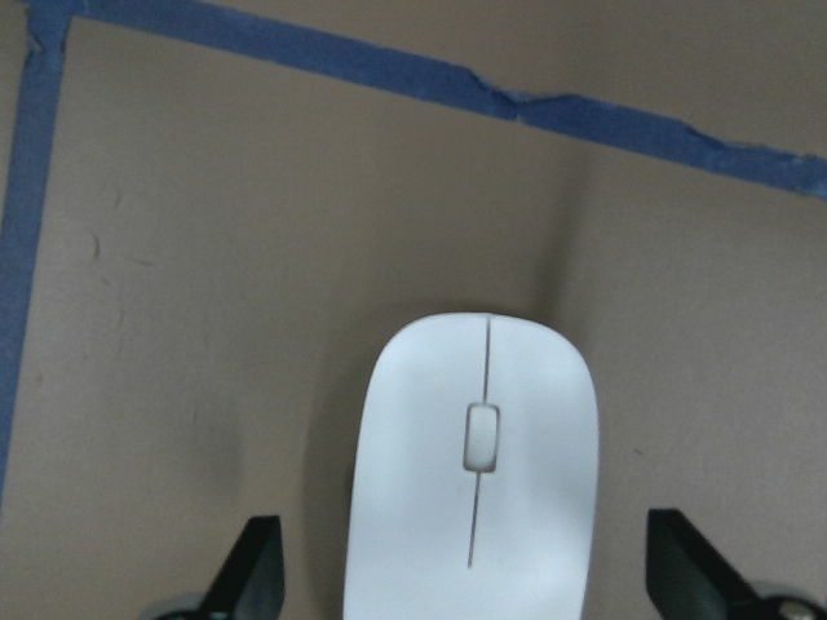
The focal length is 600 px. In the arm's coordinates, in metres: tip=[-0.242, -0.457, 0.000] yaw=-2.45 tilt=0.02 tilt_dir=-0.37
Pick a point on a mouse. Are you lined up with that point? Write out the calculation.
Mouse: at (474, 474)
Spot straight below the gripper: (460, 526)
Offset right in the picture ≈ 0.003 m
Offset up in the picture ≈ 0.019 m
Picture right, in the arm's axes = (cos(yaw), sin(yaw)) = (cos(-2.45), sin(-2.45)) = (-0.770, -0.638)
Picture up, in the arm's axes = (-sin(yaw), cos(yaw)) = (0.638, -0.770)
Move = offset right × picture right + offset up × picture up = 0.003 × (-0.770, -0.638) + 0.019 × (0.638, -0.770) = (0.010, -0.017) m
Goal = tip + move = (-0.242, -0.457) + (0.010, -0.017) = (-0.232, -0.474) m
Length of the move = √(0.010² + (-0.017)²) = 0.01972 m
Lined up (within 0.02 m)? 0.01972 < 0.02, so yes
